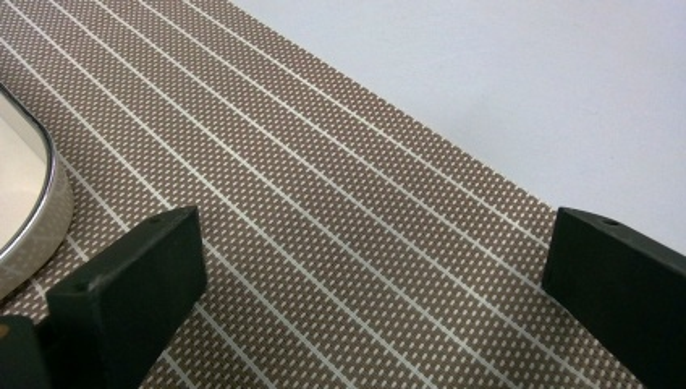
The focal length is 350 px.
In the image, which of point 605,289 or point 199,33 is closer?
point 605,289

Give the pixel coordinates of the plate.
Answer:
(25, 201)

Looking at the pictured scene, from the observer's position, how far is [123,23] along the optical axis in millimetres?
146

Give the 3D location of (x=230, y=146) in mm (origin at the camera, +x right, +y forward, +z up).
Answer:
(-37, 117, 16)

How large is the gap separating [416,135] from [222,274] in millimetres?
75

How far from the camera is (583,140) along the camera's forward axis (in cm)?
12.0

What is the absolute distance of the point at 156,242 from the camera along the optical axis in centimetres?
6.7

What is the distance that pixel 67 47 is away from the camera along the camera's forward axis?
0.456 ft

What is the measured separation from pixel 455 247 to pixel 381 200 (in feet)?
0.084

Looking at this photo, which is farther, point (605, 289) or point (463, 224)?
point (463, 224)

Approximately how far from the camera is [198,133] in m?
0.119

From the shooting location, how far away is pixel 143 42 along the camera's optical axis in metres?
0.140

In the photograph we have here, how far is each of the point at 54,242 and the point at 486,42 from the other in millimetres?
162

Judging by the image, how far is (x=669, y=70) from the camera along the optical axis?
135 millimetres

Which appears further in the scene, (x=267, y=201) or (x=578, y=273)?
(x=267, y=201)

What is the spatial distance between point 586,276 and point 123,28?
18.1 cm

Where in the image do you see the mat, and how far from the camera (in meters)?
[324,243], 0.101 meters

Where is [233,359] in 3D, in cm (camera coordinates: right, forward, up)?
(-2.7, 8.7, -4.1)

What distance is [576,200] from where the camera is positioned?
109 mm
